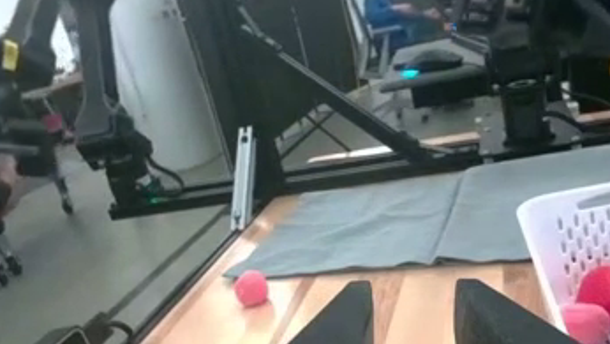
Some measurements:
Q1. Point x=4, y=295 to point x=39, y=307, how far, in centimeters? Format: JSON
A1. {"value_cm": 41.2}

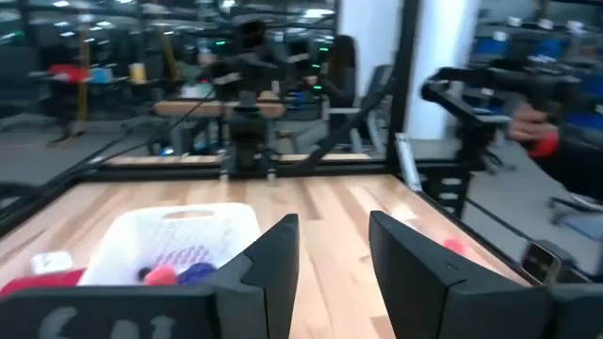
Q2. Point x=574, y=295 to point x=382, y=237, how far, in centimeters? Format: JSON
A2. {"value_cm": 5.7}

